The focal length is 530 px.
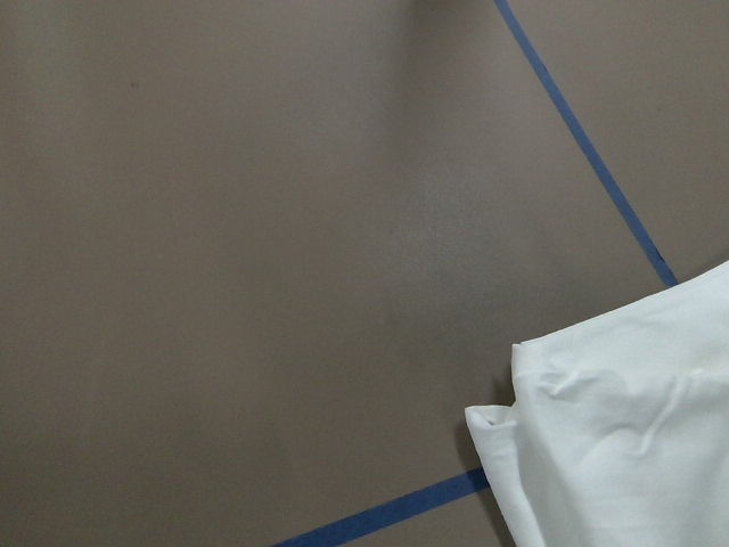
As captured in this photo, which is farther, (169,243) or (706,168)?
(706,168)

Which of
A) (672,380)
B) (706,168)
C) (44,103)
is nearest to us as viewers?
(672,380)

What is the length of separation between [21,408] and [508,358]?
0.805 feet

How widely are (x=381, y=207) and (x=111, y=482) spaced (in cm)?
20.1

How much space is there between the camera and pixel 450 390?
10.98 inches

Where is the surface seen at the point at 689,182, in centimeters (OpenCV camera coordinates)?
(22.0, -6.4, 35.9)

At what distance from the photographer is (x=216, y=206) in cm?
30.7

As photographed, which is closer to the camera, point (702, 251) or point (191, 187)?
point (191, 187)

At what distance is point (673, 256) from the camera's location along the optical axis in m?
0.333

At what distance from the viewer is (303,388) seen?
27.0 cm

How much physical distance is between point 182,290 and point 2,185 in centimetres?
12.1

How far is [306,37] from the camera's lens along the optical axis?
0.370 metres

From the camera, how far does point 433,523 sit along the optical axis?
0.251 m

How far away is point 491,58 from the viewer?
38.4 centimetres

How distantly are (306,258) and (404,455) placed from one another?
118 mm

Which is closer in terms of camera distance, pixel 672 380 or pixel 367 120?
pixel 672 380

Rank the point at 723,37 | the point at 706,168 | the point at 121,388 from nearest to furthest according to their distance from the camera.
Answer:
the point at 121,388
the point at 706,168
the point at 723,37

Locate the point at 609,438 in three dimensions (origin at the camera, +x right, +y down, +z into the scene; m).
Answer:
(0.127, 0.084, 0.275)

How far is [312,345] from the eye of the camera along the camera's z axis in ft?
0.917

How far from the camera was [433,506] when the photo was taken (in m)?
0.254

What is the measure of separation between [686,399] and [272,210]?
25.4 centimetres

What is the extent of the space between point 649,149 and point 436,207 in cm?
16.6

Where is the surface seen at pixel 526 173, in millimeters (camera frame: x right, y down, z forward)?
(105, -67, 345)
